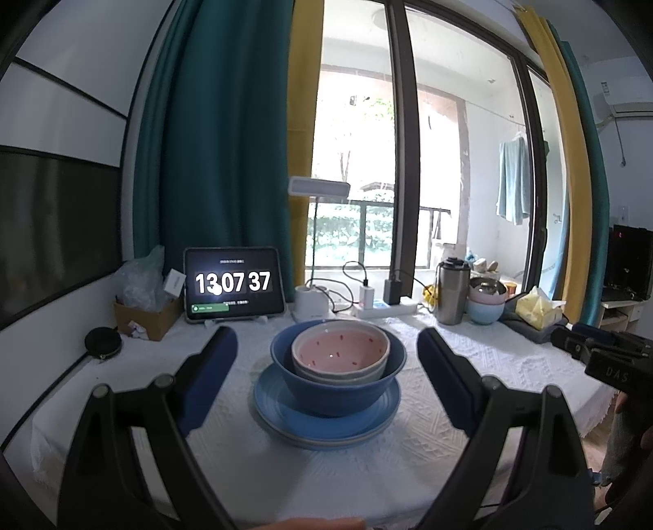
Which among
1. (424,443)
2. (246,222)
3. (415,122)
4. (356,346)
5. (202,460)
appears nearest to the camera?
(202,460)

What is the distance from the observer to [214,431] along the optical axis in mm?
233

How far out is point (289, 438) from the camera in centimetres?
22.1

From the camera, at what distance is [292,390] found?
0.26 meters

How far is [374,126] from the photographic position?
6.270ft

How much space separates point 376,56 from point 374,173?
1205 mm

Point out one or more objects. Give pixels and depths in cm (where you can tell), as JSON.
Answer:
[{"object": "rim shows", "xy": [322, 442], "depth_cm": 20.9}, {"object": "pale grey-white bowl", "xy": [338, 373]}, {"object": "light blue round plate", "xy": [326, 420], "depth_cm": 26.2}]

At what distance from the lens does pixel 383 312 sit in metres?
0.65

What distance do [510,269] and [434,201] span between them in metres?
1.21

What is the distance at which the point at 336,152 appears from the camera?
6.395 feet

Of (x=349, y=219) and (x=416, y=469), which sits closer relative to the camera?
(x=416, y=469)

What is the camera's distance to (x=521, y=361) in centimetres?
36.3

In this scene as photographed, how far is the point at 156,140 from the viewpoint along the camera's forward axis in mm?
482

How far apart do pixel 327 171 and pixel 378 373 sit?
1946 mm

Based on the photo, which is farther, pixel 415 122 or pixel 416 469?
pixel 415 122

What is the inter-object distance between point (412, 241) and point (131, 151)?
886 mm

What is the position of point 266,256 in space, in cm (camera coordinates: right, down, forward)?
(-15.0, -1.8, 63.4)

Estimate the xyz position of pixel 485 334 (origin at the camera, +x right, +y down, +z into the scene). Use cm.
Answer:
(39.2, 17.6, 50.3)
